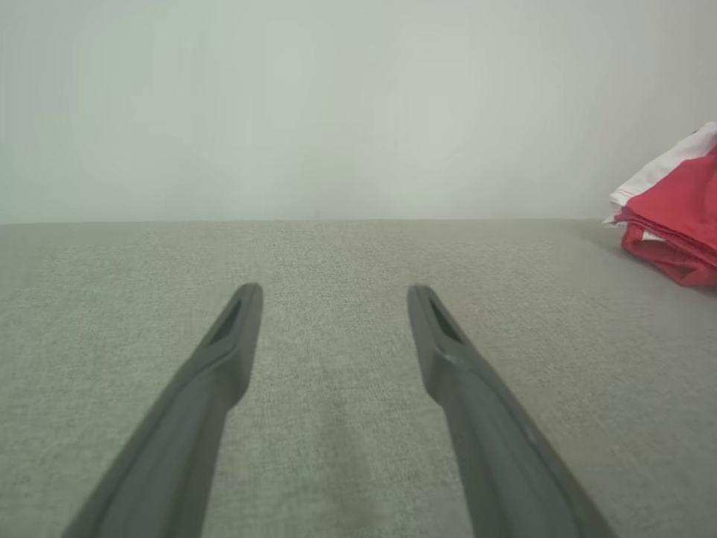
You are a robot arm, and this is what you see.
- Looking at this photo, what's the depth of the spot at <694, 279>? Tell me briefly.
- The depth of the spot at <694, 279> is 32.2 centimeters.
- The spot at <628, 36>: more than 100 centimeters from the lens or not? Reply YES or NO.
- NO
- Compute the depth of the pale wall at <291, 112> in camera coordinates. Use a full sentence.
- The pale wall at <291, 112> has a depth from the camera of 46.1 centimeters.
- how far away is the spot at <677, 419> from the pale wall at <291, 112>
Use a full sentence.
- A straight line from the pale wall at <291, 112> to the spot at <677, 419> would be 46.3 centimeters long.
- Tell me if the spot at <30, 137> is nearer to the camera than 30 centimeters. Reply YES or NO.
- NO
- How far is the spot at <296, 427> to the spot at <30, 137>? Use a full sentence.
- The segment joining the spot at <296, 427> and the spot at <30, 137> has a length of 48.2 centimeters.
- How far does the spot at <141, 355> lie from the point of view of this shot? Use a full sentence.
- The range from the camera to the spot at <141, 355> is 17.1 centimeters.
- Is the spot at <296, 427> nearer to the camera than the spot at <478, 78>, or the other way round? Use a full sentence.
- Of the spot at <478, 78> and the spot at <296, 427>, the one in front from the camera's view is the spot at <296, 427>.
